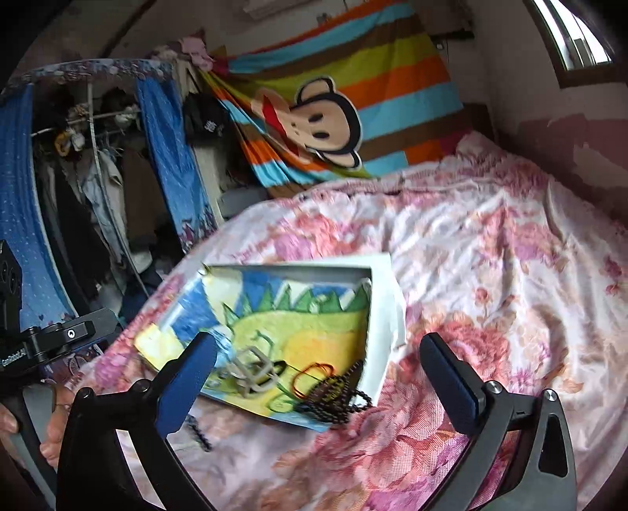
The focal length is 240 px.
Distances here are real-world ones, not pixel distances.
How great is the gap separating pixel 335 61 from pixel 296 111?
1.459ft

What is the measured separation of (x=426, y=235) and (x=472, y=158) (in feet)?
3.004

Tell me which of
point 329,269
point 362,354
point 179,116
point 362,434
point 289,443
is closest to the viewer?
point 362,434

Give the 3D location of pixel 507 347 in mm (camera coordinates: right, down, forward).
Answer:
(216, 93, 196)

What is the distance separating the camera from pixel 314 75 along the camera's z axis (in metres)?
1.191

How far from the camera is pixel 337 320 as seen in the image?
1.116 feet

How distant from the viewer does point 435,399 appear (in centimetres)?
18.8

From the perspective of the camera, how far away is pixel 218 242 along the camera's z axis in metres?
0.648

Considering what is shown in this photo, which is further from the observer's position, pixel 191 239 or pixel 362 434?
pixel 191 239

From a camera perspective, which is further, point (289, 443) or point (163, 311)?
point (163, 311)

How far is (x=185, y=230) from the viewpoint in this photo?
1106 mm

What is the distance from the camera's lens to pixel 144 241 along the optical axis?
91.7 cm

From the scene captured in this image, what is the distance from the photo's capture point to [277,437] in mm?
224

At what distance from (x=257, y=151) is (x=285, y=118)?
369mm

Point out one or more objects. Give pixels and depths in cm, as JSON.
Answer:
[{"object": "white tray", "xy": [382, 291], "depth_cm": 34.6}, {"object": "pink floral blanket", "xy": [490, 256], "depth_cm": 40.2}, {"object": "striped monkey towel", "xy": [353, 90], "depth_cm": 122.6}]

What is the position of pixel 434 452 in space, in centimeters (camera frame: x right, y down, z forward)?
(10.4, 16.4, 14.4)

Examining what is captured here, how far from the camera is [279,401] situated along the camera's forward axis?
0.252 metres

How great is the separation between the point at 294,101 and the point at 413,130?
2.577ft
